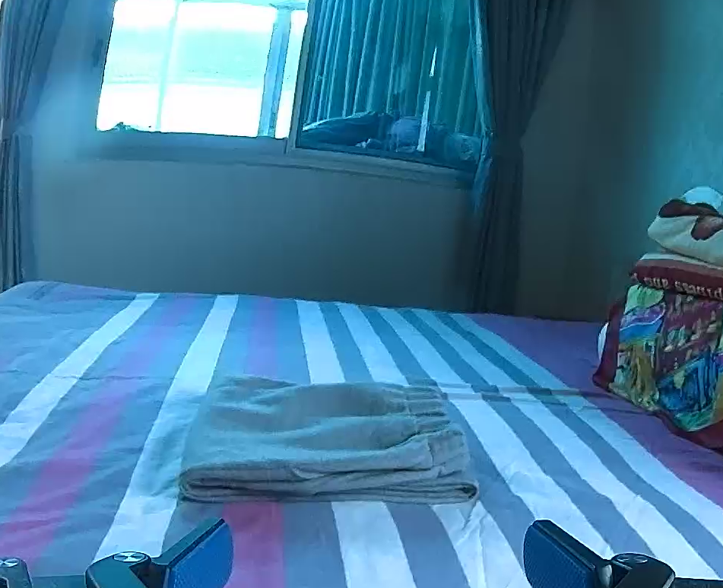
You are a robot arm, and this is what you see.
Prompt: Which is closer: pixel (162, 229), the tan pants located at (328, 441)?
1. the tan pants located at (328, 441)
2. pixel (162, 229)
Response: 1

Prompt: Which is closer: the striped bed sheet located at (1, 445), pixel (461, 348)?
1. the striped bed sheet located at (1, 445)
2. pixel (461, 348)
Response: 1

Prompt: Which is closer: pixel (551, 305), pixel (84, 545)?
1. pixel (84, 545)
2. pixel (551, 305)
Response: 1

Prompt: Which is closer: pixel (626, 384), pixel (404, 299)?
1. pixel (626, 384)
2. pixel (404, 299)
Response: 1

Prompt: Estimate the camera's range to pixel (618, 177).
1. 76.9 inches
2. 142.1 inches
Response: 1

